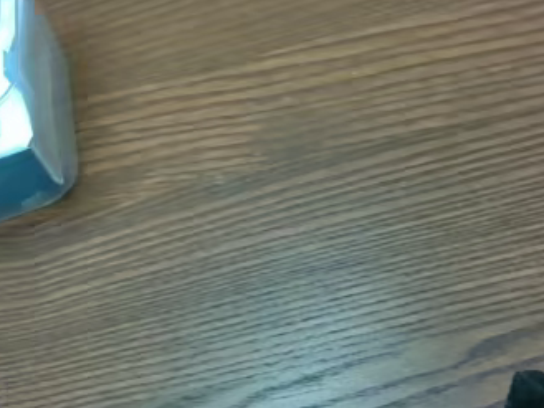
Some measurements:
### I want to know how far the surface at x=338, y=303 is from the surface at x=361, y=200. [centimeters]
4.6

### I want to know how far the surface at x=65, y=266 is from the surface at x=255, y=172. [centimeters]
9.3

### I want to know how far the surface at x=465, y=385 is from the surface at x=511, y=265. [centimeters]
4.9

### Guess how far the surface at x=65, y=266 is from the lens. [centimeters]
22.7

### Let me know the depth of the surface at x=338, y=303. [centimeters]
20.3

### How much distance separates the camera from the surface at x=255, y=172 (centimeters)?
24.0

